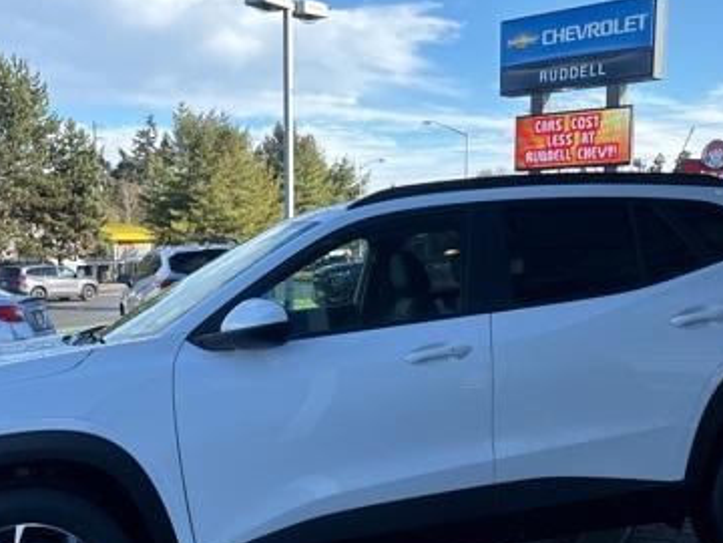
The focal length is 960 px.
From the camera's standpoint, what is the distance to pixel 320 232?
3901 millimetres

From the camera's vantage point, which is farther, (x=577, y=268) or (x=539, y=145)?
(x=539, y=145)

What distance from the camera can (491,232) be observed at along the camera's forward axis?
399 centimetres

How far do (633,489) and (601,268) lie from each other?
92 cm

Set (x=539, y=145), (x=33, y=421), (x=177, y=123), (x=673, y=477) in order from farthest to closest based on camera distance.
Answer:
(x=177, y=123), (x=539, y=145), (x=673, y=477), (x=33, y=421)

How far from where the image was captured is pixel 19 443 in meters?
3.32

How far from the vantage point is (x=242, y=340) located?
3491mm

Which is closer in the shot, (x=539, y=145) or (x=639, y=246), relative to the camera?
(x=639, y=246)

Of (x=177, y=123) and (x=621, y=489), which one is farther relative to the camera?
(x=177, y=123)

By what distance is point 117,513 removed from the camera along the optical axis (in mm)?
3578

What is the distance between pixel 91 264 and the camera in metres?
52.5

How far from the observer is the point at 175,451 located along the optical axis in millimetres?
3427

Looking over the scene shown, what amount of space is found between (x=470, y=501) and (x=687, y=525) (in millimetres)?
2210

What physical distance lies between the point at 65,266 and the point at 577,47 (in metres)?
27.6

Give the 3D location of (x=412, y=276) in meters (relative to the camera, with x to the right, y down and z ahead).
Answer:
(0.20, 0.02, 3.89)

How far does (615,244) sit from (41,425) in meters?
2.44

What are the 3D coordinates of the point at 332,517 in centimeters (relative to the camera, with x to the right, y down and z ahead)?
(-11, 92, 356)

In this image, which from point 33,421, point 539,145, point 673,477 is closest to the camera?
point 33,421

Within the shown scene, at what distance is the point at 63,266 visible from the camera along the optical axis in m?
46.4

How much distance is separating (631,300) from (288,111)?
1663 cm

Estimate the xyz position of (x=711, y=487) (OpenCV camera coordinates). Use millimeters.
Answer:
(1522, 939, 4177)

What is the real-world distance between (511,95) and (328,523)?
30256 mm

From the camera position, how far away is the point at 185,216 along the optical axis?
52.4 meters
